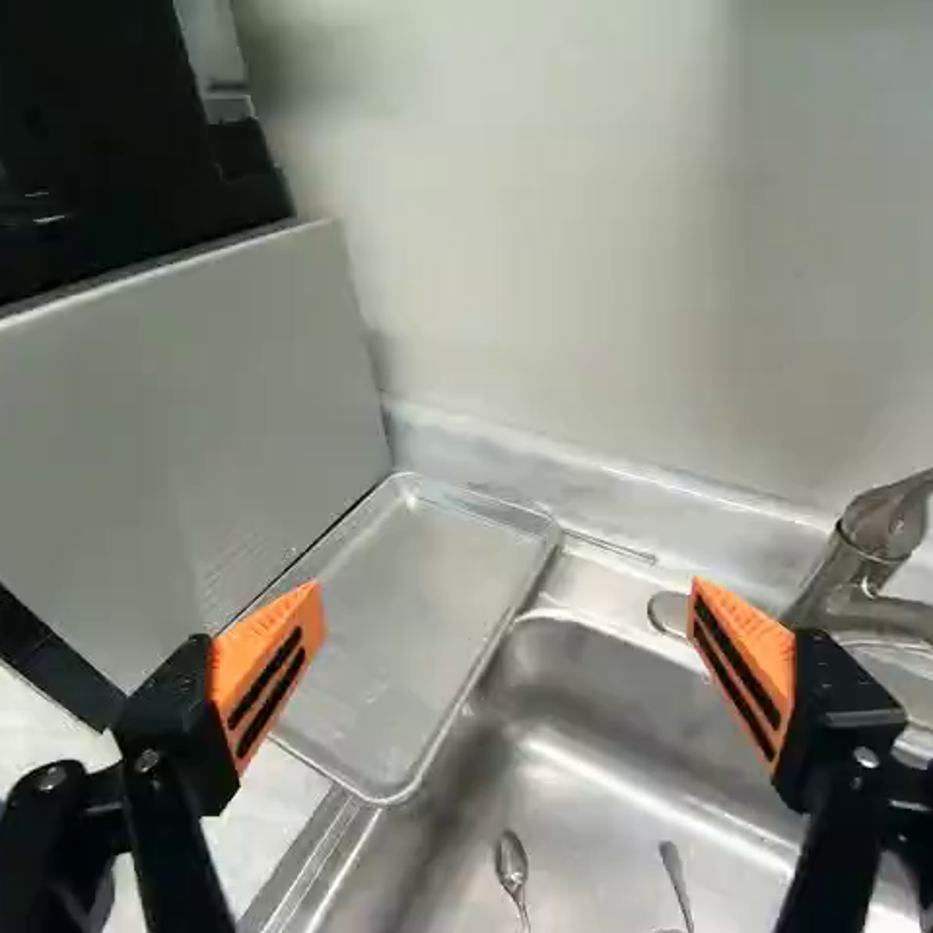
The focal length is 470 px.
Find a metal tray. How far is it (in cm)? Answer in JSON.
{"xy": [426, 572], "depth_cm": 52.1}
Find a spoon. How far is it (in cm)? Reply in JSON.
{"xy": [508, 854], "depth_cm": 49.2}
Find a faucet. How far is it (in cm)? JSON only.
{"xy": [830, 597], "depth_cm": 35.5}
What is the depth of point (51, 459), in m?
0.275
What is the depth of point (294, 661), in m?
0.161
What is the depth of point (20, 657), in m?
0.291
